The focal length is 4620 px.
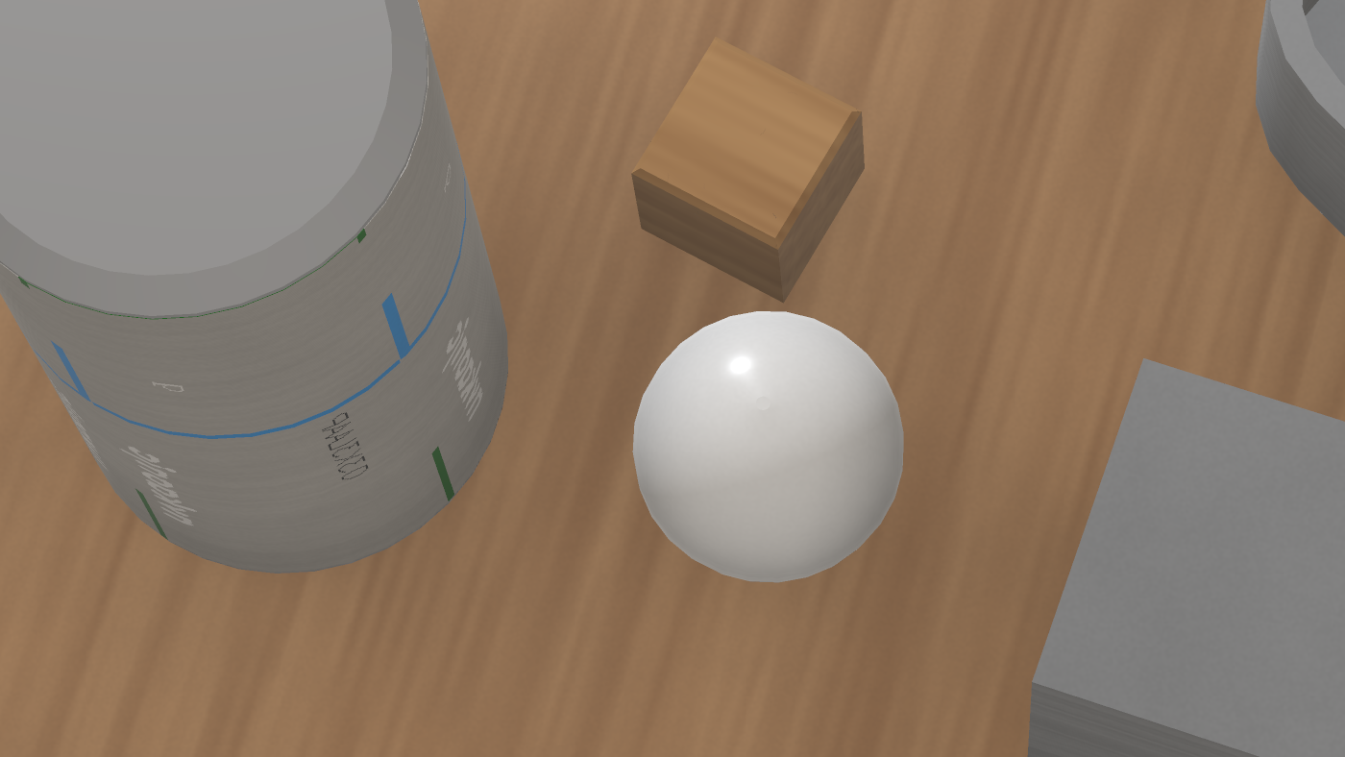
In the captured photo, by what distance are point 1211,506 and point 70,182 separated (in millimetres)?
166

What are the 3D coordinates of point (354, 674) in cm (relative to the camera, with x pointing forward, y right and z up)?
(69.2, -4.8, -4.4)

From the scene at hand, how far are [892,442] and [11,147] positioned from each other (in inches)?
5.76

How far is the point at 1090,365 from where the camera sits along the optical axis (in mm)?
701

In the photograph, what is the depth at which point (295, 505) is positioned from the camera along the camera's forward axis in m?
0.66

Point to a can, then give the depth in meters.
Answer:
(251,266), 0.584 meters

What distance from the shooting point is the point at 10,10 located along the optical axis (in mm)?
596

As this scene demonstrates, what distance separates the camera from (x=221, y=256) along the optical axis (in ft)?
1.91

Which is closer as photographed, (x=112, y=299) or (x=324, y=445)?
(x=112, y=299)

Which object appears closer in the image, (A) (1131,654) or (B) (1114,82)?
(A) (1131,654)

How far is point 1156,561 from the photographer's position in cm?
63.8

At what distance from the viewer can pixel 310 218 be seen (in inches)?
23.01

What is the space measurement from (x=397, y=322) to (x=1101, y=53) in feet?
0.48

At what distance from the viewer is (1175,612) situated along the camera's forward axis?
2.086ft

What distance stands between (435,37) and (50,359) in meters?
0.12

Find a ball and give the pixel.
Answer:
(769, 447)

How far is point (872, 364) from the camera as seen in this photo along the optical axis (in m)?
0.67

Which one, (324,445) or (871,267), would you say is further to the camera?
(871,267)

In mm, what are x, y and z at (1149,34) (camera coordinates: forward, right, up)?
(718, 74, 54)
